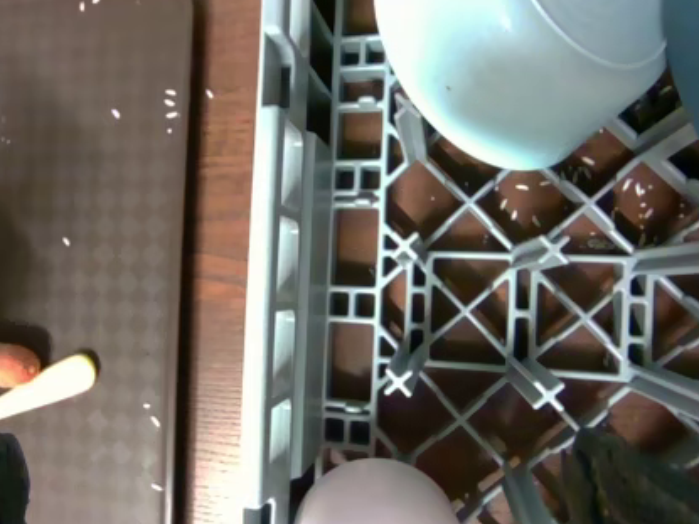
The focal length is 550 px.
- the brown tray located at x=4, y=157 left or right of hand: left
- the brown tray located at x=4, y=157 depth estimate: 15 inches
